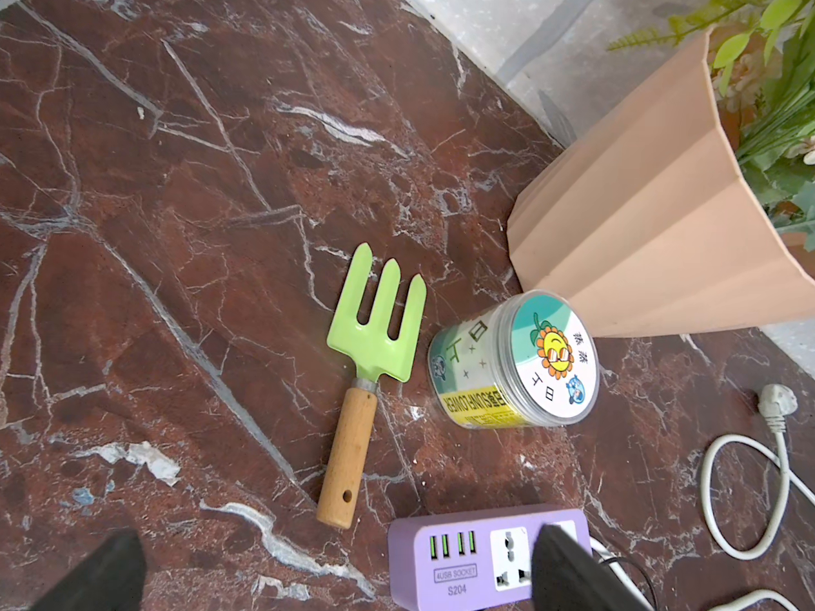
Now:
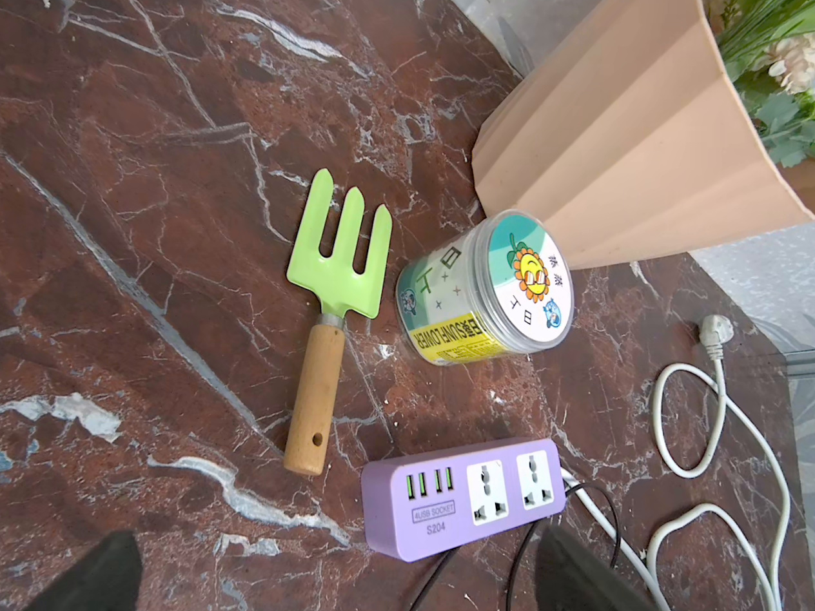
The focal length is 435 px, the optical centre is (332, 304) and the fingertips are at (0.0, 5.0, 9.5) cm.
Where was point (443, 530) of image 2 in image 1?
[464, 592]
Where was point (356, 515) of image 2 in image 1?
[382, 570]
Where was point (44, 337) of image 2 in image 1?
[124, 393]
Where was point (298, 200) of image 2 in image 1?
[339, 272]
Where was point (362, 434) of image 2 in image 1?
[391, 491]
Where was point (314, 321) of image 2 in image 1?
[349, 384]
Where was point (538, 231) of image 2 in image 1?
[563, 309]
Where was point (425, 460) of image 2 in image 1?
[449, 522]
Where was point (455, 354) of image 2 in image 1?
[482, 421]
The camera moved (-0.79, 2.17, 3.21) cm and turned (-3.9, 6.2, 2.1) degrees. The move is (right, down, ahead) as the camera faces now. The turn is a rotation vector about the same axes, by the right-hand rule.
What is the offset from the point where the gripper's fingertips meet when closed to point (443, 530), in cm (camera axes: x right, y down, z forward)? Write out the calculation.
Same point in image 1: (464, 592)
Lens distortion: small
With the camera's turn undone = (464, 592) rotated by (3.9, -6.2, -2.1) degrees = (419, 541)
Disparity in x = 419 - 443 = -24 px
Pixels from centre = 419 - 332 = 87 px
Depth = (focal length * move right - pixels from centre * move ahead) / disparity = (435 * (-0.79) - 87 * 3.21) / (-24) = (-343.65 - 279.27) / (-24) = -622.92 / (-24) = 26.0 cm
Right of the camera ≈ 6.6 cm
Down from the camera ≈ 12.7 cm
From the fingertips = (right, down, depth) - fingertips = (6.6, 12.7, 26.0) - (0.0, 5.0, 9.5) = (6.6, 7.7, 16.5) cm
If I closed now, would that point be between the fingertips? no
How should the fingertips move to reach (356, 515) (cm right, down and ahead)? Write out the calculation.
Same point in image 1: (382, 570)
Lens distortion: small
With the camera's turn undone = (382, 570) rotated by (3.9, -6.2, -2.1) degrees = (342, 528)
Disparity in x = 342 - 356 = -14 px
Pixels from centre = 342 - 332 = 10 px
Depth = (focal length * move right - pixels from centre * move ahead) / disparity = (435 * (-0.79) - 10 * 3.21) / (-14) = (-343.65 - 32.1) / (-14) = -375.75 / (-14) = 26.8 cm
Right of the camera ≈ 1.5 cm
Down from the camera ≈ 12.3 cm
From the fingertips = (right, down, depth) - fingertips = (1.5, 12.3, 26.8) - (0.0, 5.0, 9.5) = (1.5, 7.3, 17.3) cm
If I closed now, would that point be between the fingertips? no
